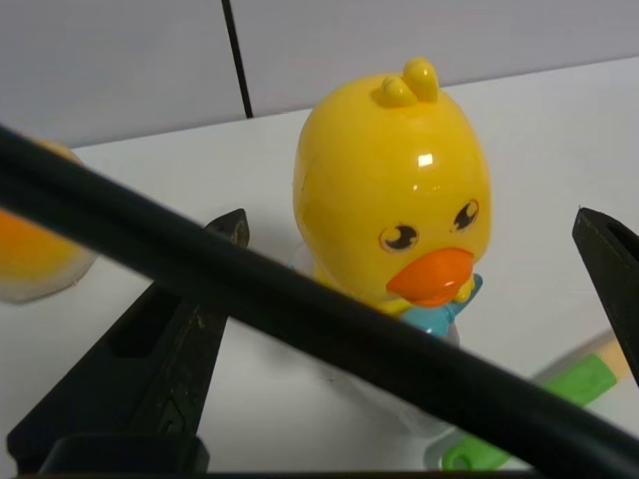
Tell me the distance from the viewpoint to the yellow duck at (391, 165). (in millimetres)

about 94 millimetres

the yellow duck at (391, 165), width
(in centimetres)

about 4.8 centimetres

